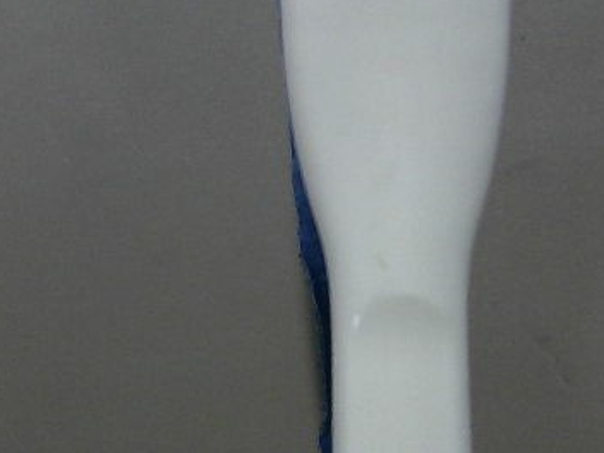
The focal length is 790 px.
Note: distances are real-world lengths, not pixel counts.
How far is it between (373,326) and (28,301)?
19.7 cm

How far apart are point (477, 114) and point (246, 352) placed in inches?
6.95

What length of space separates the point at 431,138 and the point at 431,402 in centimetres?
3.8

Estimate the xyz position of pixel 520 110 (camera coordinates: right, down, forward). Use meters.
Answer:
(0.070, -0.037, 0.252)

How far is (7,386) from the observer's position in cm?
28.8

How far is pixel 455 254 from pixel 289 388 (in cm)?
16.9

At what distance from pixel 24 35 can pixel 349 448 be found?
206 mm

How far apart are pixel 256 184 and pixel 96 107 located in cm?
6.1

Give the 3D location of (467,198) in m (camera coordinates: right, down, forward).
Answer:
(0.025, -0.004, 0.117)

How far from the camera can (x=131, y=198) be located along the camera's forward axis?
27.3 cm

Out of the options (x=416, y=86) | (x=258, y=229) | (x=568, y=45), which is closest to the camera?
(x=416, y=86)

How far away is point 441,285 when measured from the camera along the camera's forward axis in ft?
0.381

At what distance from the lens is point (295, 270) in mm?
269

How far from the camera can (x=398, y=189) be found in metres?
0.114

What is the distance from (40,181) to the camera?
0.907 ft

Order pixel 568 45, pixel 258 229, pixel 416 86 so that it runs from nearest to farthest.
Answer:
pixel 416 86 → pixel 568 45 → pixel 258 229

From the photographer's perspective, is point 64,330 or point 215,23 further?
point 64,330

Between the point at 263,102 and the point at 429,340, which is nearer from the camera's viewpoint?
the point at 429,340

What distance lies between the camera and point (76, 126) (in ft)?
0.892

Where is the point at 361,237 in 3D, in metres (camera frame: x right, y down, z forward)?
(0.009, 0.002, 0.116)

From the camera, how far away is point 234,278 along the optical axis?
0.894 ft

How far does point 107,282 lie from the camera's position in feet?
0.913
